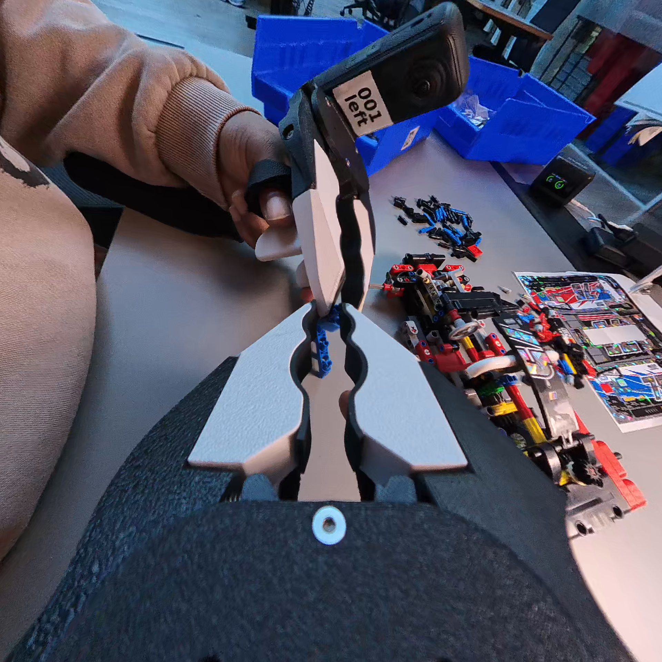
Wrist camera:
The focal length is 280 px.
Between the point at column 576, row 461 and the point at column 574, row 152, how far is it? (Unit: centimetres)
489.7cm
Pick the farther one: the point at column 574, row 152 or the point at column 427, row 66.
The point at column 574, row 152
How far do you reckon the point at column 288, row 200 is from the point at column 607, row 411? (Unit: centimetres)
35.3cm
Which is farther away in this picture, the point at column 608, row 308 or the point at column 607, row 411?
The point at column 608, row 308
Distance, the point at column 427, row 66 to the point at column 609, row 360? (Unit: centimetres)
35.3cm
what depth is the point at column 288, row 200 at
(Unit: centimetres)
16.5cm
